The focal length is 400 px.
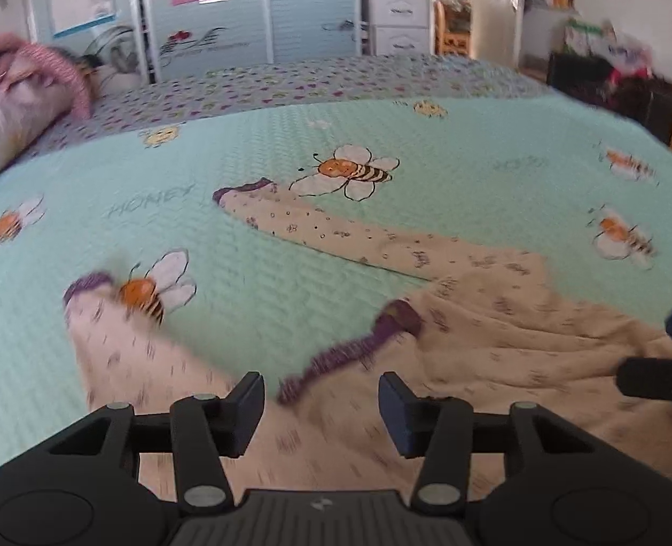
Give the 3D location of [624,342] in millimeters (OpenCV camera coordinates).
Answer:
(237, 54, 260)

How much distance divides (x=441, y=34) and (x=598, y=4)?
254.7 centimetres

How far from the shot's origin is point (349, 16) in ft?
6.525

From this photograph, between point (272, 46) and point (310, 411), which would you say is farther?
point (272, 46)

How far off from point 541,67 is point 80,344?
2.779 meters

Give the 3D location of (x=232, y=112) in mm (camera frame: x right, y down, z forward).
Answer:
(-237, -371, 845)

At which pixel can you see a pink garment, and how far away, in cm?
(18, 66), 72.9 cm

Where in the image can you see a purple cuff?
(243, 188)

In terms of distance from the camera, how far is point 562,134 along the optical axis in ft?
2.303

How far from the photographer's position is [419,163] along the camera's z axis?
567 millimetres

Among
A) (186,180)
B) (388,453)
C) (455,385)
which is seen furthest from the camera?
(186,180)

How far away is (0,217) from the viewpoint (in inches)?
20.34

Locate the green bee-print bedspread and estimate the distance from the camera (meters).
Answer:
[274,253], 0.400 meters

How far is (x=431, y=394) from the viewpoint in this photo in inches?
9.44

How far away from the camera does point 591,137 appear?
2.302 ft

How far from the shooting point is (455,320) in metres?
0.285

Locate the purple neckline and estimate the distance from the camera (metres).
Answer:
[354, 349], 0.275 metres

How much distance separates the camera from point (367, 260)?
372mm

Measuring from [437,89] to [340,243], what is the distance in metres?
0.787

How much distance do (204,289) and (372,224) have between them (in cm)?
19.2

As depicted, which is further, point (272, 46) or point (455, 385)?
point (272, 46)
